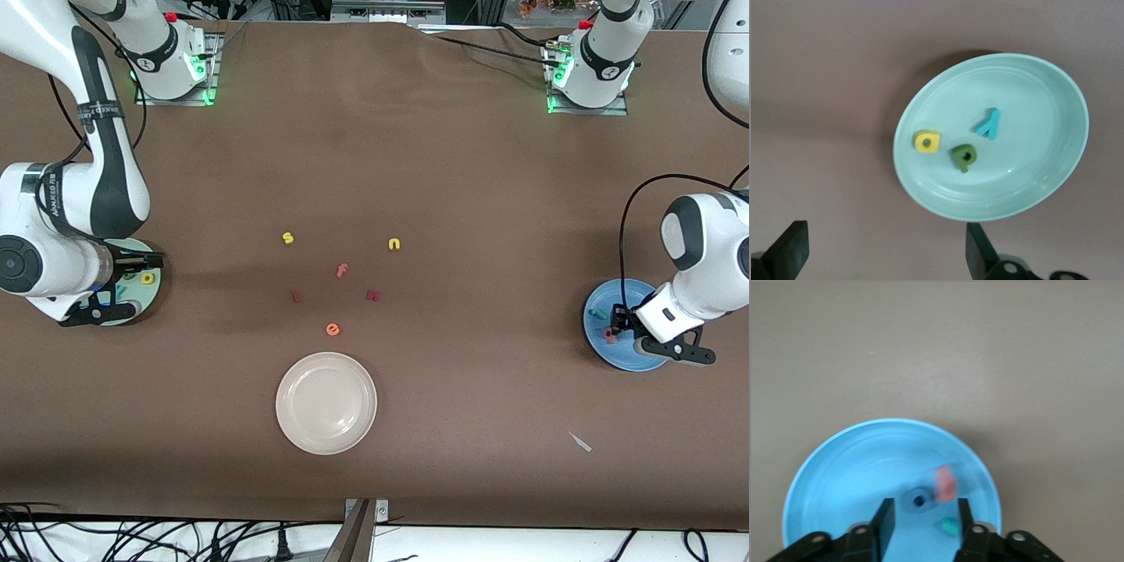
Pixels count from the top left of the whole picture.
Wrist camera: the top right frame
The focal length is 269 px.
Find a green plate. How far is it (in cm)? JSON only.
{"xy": [1031, 96], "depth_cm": 26.9}
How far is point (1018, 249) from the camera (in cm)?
38.9
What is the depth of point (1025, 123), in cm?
28.6
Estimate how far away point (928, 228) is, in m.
0.362
